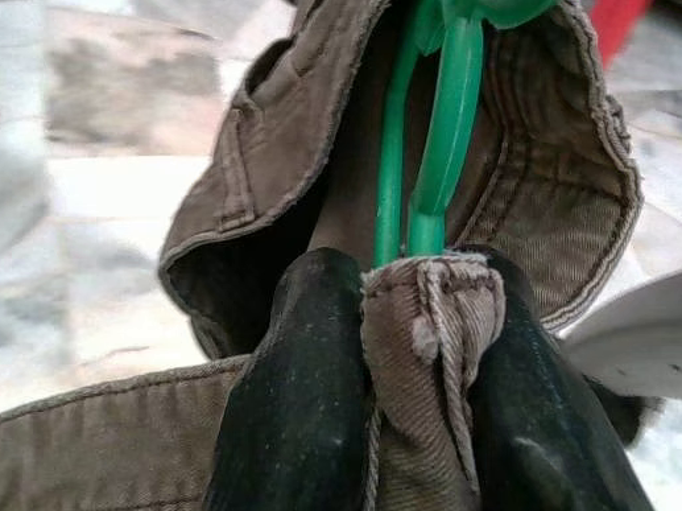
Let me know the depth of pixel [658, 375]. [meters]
Around 0.335 m.
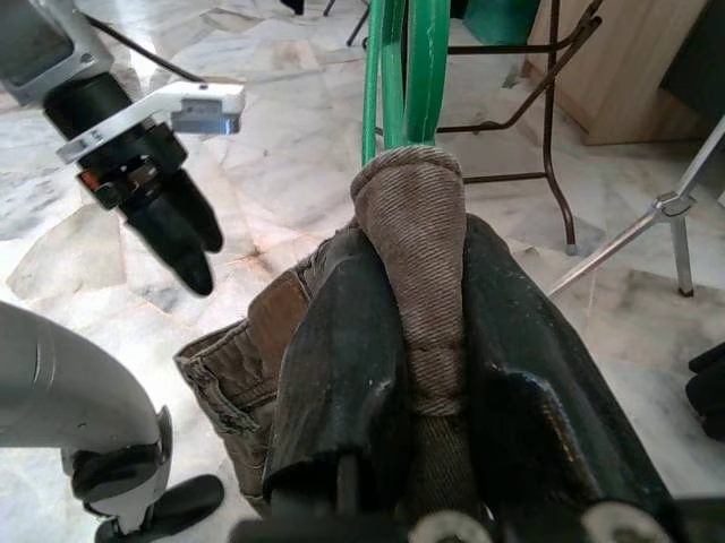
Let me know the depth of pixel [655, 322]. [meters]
Around 1.028 m.
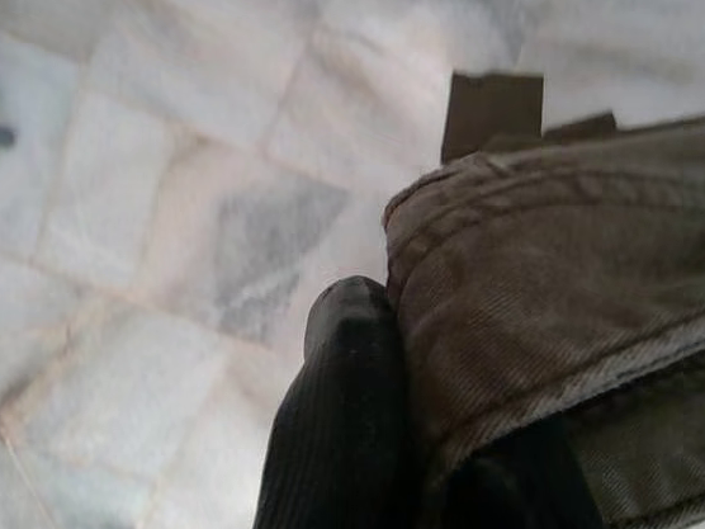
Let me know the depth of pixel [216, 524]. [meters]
Around 0.697 m.
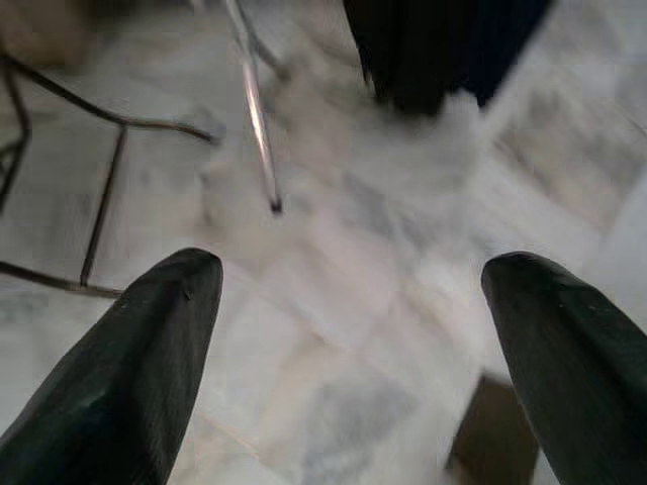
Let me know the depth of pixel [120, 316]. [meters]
Around 0.066 m.
